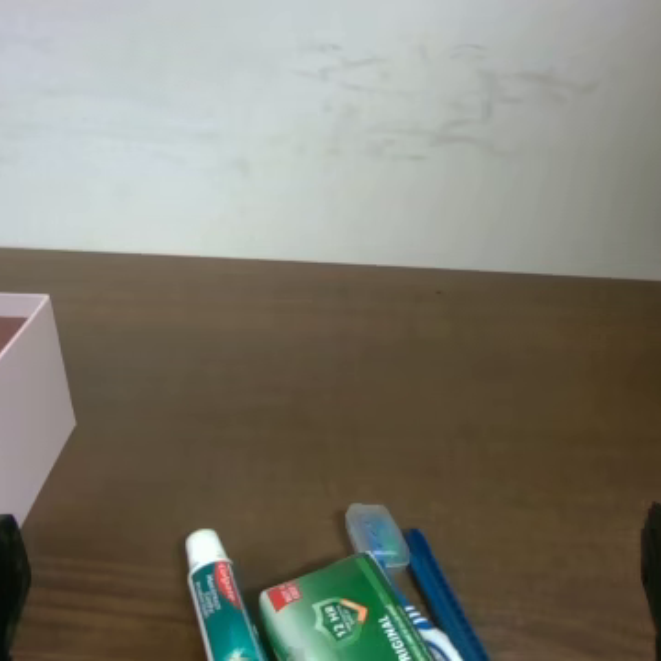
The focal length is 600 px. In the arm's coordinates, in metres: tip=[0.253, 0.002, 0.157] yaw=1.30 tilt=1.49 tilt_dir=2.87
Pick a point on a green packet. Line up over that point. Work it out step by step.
Green packet: at (331, 614)
Going straight down, the gripper lands: below the image
Gap right in the image ~ 0.014 m
Gap up in the image ~ 0.088 m
Image right, in the arm's axes = (cos(yaw), sin(yaw)) = (cos(1.30), sin(1.30)) = (0.267, 0.964)
Image up, in the arm's axes = (-sin(yaw), cos(yaw)) = (-0.964, 0.267)
Move = gap right * image right + gap up * image up = 0.014 * (0.267, 0.964) + 0.088 * (-0.964, 0.267) = (-0.081, 0.037) m
New position = tip + move = (0.253, 0.002) + (-0.081, 0.037) = (0.172, 0.039) m
Length of the move = sqrt((-0.081)**2 + 0.037**2) = 0.089 m
Lined up to begin with (within 0.02 m)? 0.089 >= 0.02, so no
